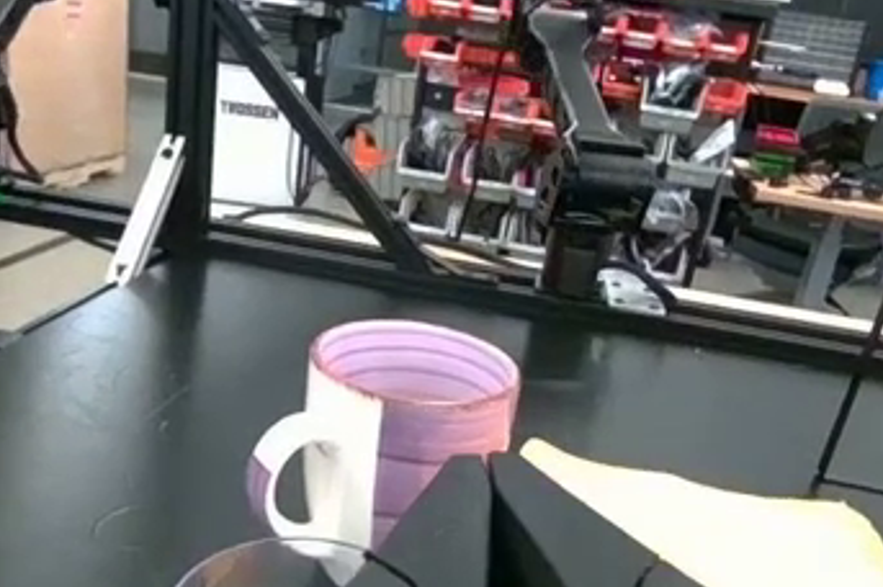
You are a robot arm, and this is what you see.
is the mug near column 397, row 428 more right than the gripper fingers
no
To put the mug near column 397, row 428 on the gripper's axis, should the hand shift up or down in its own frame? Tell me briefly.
Move down.
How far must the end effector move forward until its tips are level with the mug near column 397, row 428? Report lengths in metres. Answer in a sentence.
The along-axis distance from the fingertips to the mug near column 397, row 428 works out to 0.181 metres.
